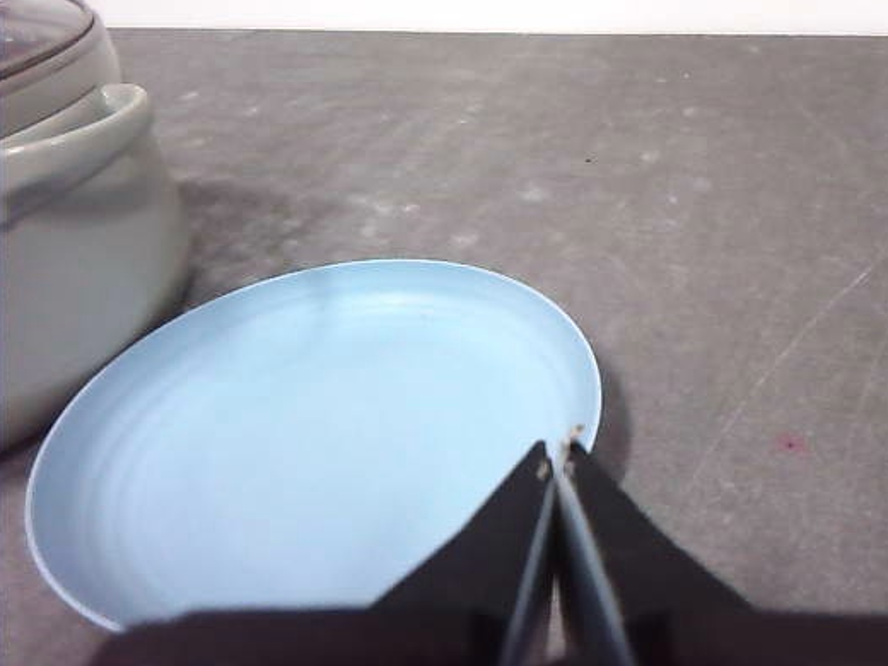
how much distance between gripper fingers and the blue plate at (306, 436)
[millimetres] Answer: 197
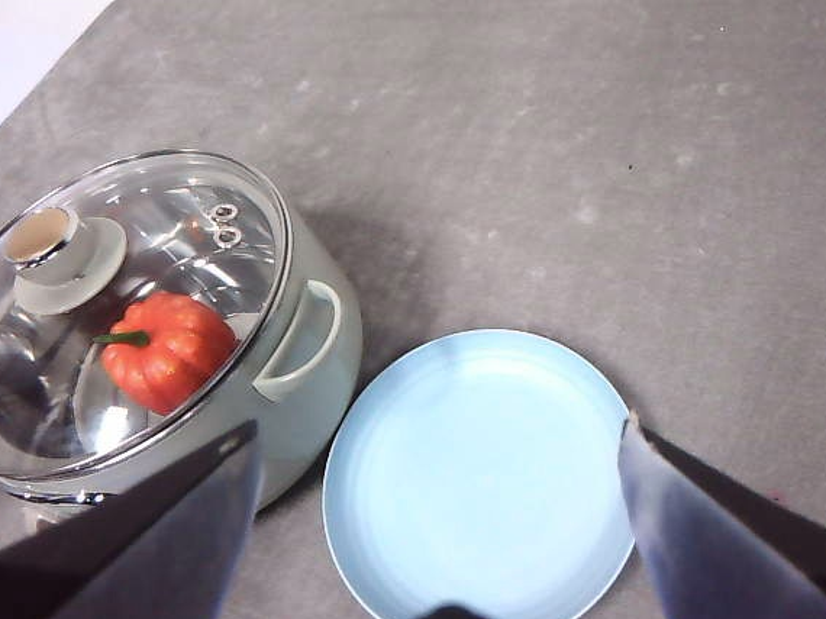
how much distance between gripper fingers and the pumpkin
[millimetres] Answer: 323
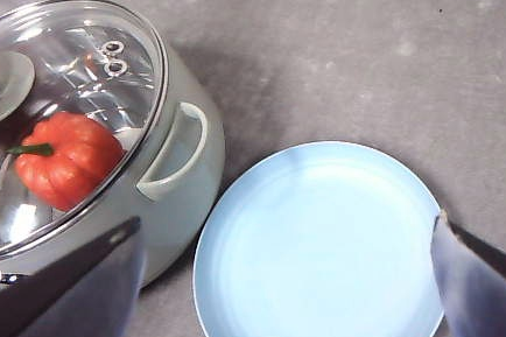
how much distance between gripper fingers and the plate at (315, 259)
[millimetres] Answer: 297
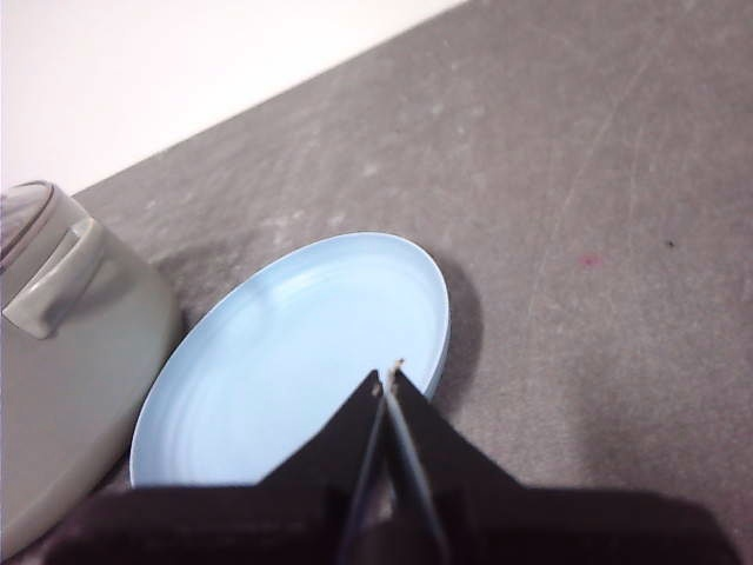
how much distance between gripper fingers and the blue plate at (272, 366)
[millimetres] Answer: 212
